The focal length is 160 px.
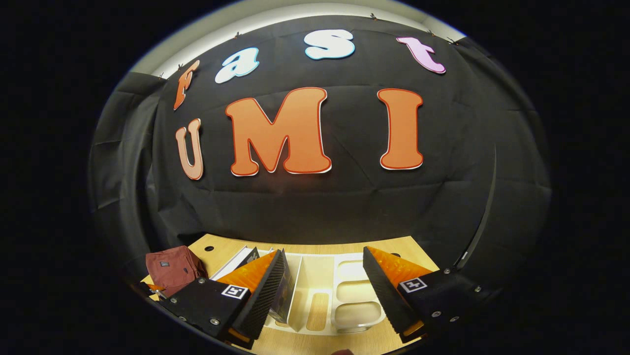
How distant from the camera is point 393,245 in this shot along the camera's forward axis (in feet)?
1.788

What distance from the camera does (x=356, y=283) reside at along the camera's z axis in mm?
256

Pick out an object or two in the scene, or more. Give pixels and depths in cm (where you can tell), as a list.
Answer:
- black cloth wall [315, 207]: 53.2 cm
- schoolbag [172, 269]
- book [284, 296]
- rack [354, 301]

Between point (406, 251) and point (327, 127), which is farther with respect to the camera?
point (406, 251)

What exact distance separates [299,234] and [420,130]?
0.629 metres

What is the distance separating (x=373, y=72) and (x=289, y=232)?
0.740 meters

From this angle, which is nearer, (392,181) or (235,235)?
(392,181)

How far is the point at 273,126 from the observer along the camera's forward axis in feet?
1.444

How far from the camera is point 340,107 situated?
0.403 m

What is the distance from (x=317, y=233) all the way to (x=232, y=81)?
2.543 ft

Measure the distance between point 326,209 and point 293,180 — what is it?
0.159 meters

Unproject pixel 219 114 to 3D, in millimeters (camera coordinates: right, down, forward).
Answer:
(-360, -284, 461)

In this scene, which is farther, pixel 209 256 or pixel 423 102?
pixel 209 256

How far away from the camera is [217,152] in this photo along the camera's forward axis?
502 mm

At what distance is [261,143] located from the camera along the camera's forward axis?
46.2 cm

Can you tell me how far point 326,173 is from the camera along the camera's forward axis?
470mm

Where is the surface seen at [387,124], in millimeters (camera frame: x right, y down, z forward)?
(211, -189, 403)

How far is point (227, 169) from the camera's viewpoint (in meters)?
0.517
